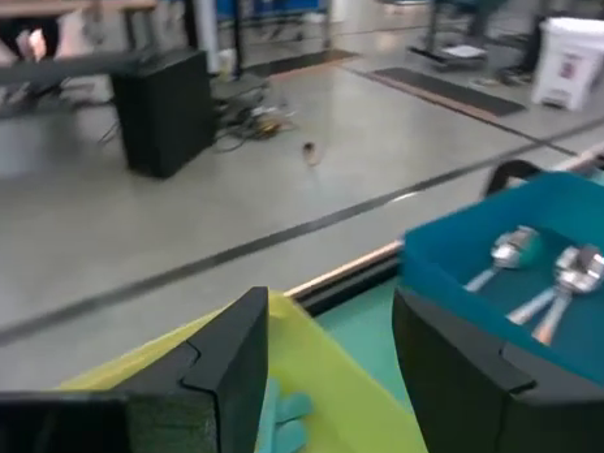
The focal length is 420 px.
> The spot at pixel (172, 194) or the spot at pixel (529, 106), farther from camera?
the spot at pixel (529, 106)
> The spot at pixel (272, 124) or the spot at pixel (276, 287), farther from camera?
the spot at pixel (272, 124)
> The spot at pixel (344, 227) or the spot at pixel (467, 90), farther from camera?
the spot at pixel (467, 90)
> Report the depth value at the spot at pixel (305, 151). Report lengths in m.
2.64 metres
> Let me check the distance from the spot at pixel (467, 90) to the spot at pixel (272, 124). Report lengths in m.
1.90 metres
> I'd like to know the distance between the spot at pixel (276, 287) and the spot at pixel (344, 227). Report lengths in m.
0.52 metres
